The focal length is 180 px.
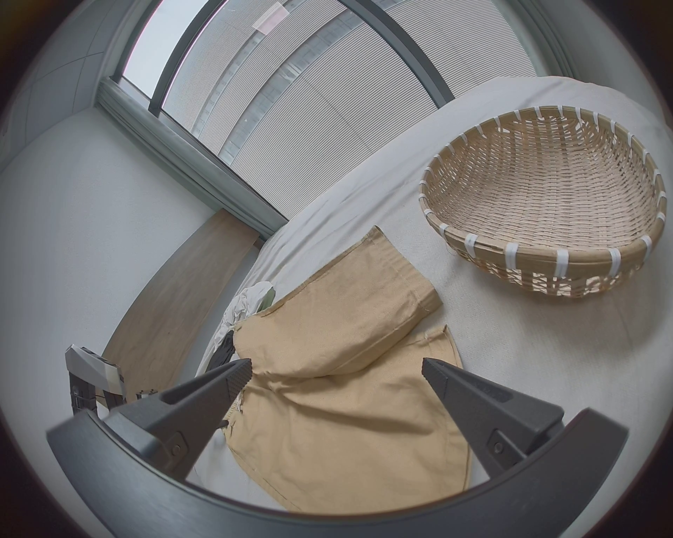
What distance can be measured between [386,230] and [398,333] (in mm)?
221

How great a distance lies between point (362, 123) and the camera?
913mm

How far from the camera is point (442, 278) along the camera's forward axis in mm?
198

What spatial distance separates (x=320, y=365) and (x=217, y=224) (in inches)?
54.88

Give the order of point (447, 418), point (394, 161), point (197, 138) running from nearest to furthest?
point (447, 418) → point (394, 161) → point (197, 138)

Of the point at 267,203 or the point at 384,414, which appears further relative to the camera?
the point at 267,203

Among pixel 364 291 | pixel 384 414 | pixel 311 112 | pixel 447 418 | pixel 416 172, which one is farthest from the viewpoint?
pixel 311 112

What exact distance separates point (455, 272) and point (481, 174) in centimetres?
16.1

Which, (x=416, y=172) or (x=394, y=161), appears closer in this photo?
(x=416, y=172)

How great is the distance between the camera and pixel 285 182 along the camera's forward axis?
122.7cm

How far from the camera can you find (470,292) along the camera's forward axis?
161 millimetres

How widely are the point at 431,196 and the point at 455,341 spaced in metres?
0.17

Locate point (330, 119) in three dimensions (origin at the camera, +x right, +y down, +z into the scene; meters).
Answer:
(-0.038, -0.912, 0.917)

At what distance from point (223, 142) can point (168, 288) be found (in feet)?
3.55

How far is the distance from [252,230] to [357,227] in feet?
4.09

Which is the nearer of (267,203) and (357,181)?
(357,181)

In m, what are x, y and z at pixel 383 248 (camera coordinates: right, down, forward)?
(0.083, -0.036, 0.317)

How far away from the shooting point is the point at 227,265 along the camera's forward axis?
1.12m

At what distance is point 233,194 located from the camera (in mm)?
1163

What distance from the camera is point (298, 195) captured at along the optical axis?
4.218 feet

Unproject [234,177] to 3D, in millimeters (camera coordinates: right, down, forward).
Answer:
(-758, -678, 1157)

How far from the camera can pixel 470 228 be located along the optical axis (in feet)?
0.61

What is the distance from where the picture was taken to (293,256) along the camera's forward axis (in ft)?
2.18
